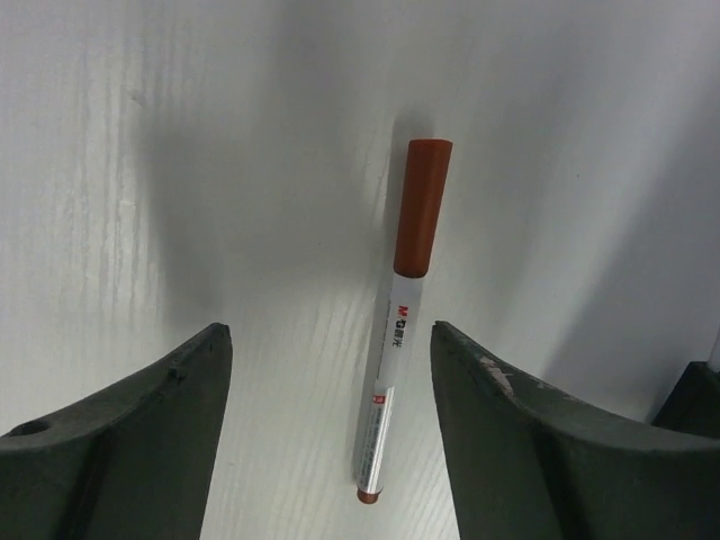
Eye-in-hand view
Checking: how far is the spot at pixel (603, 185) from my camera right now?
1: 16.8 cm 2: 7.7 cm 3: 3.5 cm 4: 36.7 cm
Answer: 1: 16.8 cm
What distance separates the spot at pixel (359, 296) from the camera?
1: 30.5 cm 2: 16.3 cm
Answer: 2: 16.3 cm
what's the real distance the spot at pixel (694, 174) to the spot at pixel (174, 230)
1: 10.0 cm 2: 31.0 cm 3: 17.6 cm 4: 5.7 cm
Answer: 3: 17.6 cm
